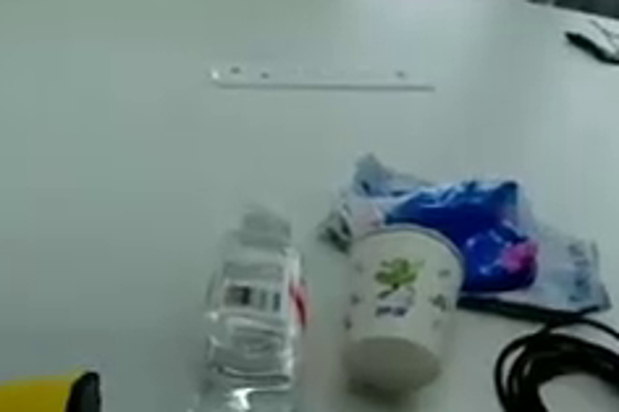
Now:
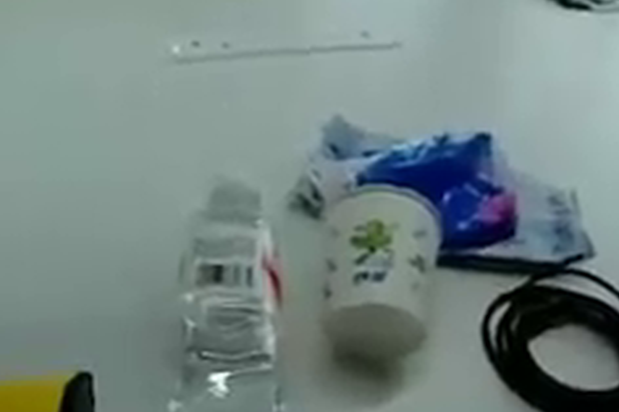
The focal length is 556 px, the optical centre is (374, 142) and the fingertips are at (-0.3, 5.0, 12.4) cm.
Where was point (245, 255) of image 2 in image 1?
[272, 281]
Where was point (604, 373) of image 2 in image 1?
out of view
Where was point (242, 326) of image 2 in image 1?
[264, 347]
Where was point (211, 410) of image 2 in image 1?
out of view
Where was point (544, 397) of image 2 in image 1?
out of view
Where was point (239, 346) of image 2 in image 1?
[259, 365]
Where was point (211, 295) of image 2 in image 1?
[236, 315]
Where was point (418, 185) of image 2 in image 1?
[444, 227]
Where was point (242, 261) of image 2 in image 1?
[269, 286]
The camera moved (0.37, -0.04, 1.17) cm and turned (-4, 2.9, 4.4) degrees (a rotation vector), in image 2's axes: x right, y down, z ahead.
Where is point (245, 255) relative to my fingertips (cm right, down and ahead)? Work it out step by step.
In image 1: (272, 281)
Lens distortion: too large to triangulate
Depth by eye ≈ 27.2 cm
Right of the camera ≈ -6.6 cm
Down from the camera ≈ 5.8 cm
Offset = (right, down, depth) - fingertips = (-6.6, 5.8, 27.2) - (-0.3, 5.0, 12.4) = (-6.3, 0.8, 14.8) cm
Would closing now pinch that exact spot? no
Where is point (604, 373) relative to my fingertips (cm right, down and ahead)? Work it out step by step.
In image 1: out of view, so can't triangulate
Depth by eye ≈ 30.9 cm
Right of the camera ≈ 14.5 cm
Down from the camera ≈ 14.7 cm
Offset = (right, down, depth) - fingertips = (14.5, 14.7, 30.9) - (-0.3, 5.0, 12.4) = (14.8, 9.7, 18.5) cm
Would closing now pinch that exact spot? no
